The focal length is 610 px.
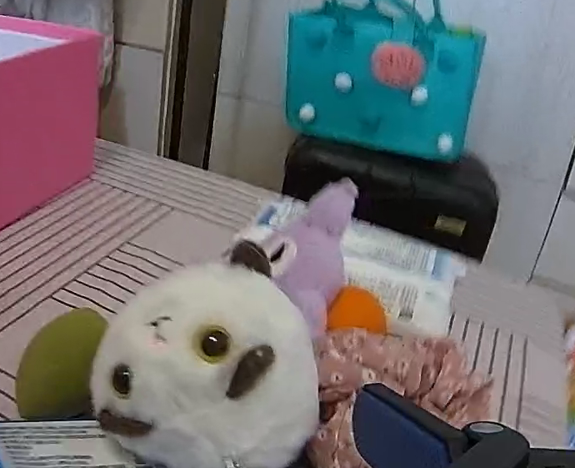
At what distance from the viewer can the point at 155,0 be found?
4.177 ft

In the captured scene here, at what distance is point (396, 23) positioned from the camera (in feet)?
2.95

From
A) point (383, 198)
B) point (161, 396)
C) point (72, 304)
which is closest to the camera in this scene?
point (161, 396)

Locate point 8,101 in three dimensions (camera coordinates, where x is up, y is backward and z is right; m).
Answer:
(0.079, -0.329, -0.159)

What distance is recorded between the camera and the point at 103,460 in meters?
0.19

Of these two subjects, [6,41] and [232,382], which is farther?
[6,41]

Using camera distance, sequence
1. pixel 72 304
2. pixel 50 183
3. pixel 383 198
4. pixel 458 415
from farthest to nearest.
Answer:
pixel 383 198 > pixel 50 183 > pixel 72 304 > pixel 458 415

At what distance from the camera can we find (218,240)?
40.1cm

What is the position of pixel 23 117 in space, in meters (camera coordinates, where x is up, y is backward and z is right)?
(0.073, -0.349, -0.158)

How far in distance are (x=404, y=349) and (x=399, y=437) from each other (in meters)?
0.15

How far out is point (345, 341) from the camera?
0.25 meters

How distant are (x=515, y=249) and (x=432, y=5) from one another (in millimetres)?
480

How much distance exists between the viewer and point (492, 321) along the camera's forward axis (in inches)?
15.04

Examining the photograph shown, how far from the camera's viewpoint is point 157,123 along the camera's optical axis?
1.40 meters

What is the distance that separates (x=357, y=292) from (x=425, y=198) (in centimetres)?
66.3

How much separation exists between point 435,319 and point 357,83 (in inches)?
26.21

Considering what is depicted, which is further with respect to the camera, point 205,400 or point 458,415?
point 458,415

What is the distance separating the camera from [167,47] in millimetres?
1318

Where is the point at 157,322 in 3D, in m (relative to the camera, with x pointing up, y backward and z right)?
(-0.028, -0.192, -0.040)

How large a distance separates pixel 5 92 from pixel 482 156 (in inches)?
37.19

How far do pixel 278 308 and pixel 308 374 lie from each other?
0.98 inches

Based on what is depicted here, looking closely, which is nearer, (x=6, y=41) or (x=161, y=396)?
(x=161, y=396)

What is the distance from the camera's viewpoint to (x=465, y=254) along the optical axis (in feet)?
3.15
